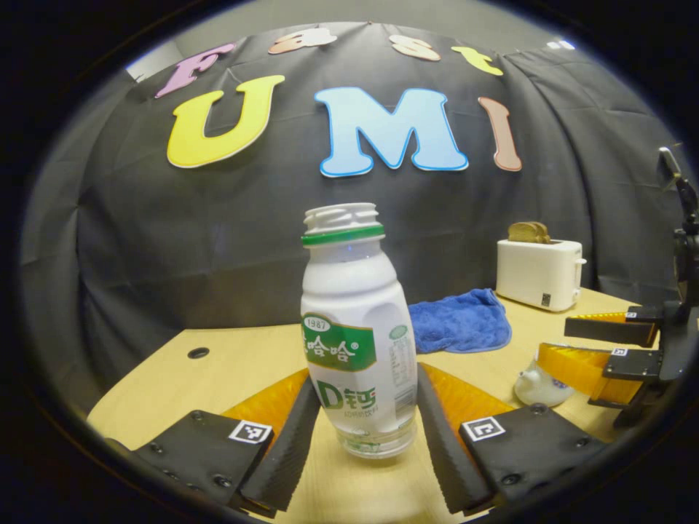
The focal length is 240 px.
I want to know how far the spot at (x=263, y=349) is from the teapot near (x=535, y=385). 47.5 centimeters.
Work out which of the spot at (x=290, y=259) and the teapot near (x=535, y=385) is closer to the camera. The teapot near (x=535, y=385).
What is the distance between the camera and the spot at (x=263, y=351)? 41.7 centimeters.
Checking: how far is the spot at (x=507, y=171) from my camera right now? 52.9 centimeters.
